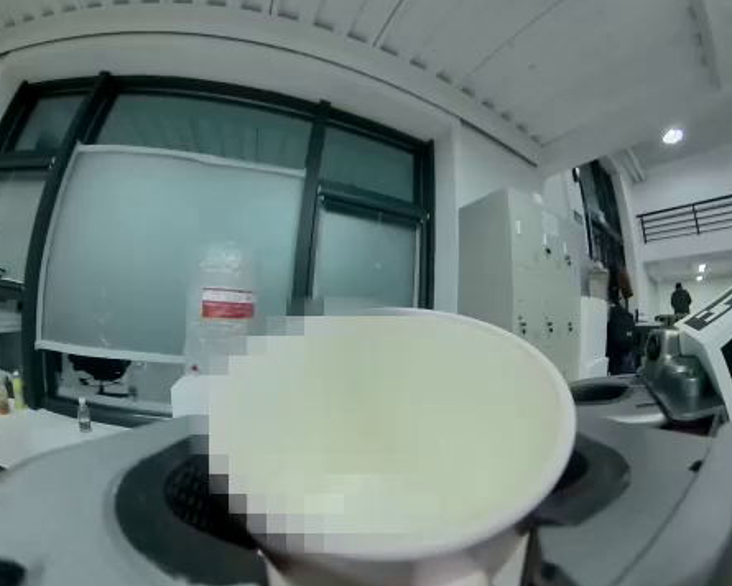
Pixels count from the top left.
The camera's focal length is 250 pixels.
The camera sees the surface at (250,150) at a depth of 143 centimeters.
From the look of it, the surface at (499,237) is 120 centimeters from the camera.
From the lens, the surface at (421,229) is about 176 centimeters away.
In camera coordinates, the surface at (283,116) has a depth of 151 centimeters.
The estimated depth of the surface at (502,165) from the camera is 180 centimeters.
The distance between the lens and the surface at (408,186) is 188 centimeters.
